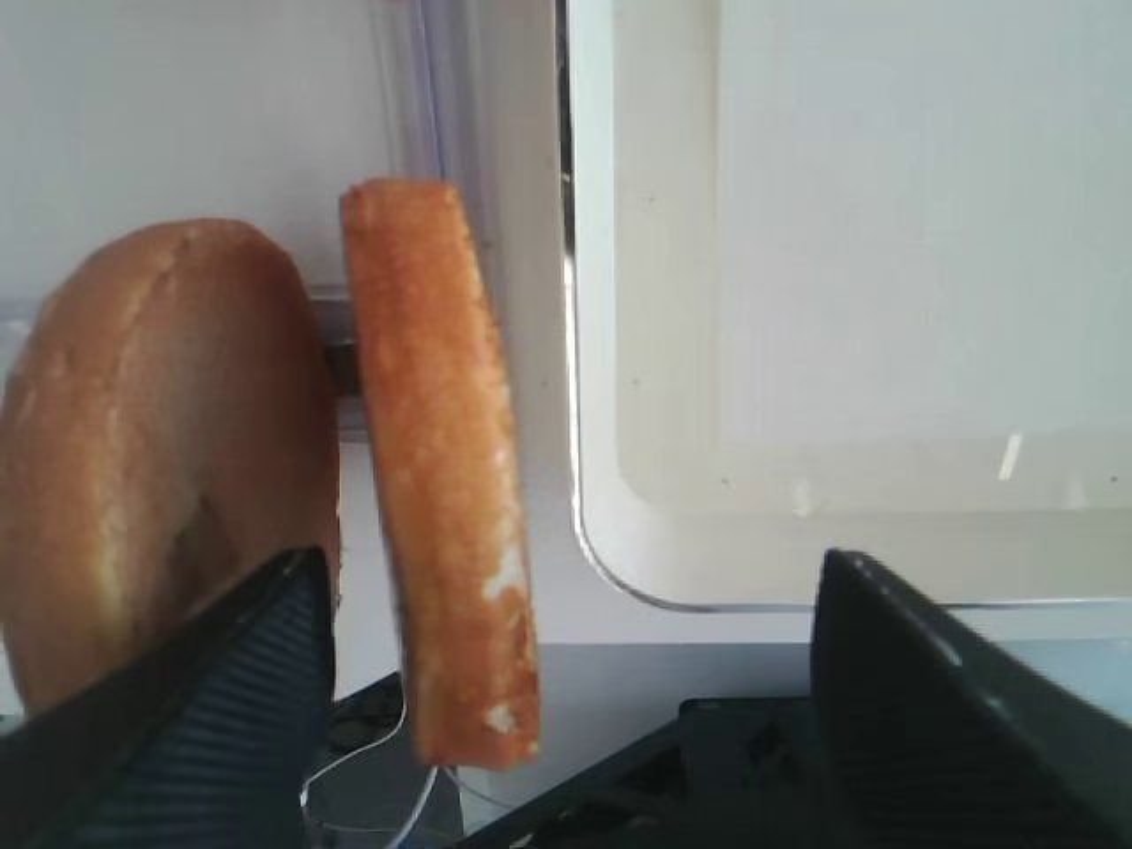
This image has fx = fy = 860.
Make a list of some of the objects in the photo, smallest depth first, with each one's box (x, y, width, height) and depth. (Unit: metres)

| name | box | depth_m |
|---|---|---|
| brown bread roll | [0, 219, 340, 494] | 0.120 |
| white plastic tray | [570, 0, 562, 610] | 0.187 |

